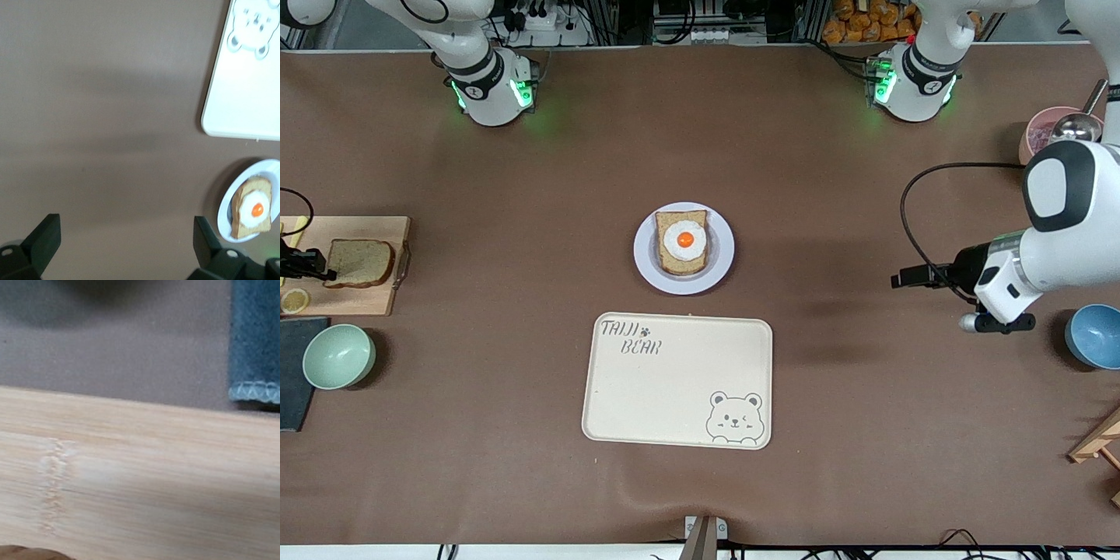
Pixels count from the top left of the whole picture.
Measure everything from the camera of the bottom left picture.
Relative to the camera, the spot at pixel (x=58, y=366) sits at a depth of 0.20 m.
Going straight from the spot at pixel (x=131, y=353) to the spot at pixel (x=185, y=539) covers 0.07 m.
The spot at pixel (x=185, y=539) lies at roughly 0.16 m from the camera.
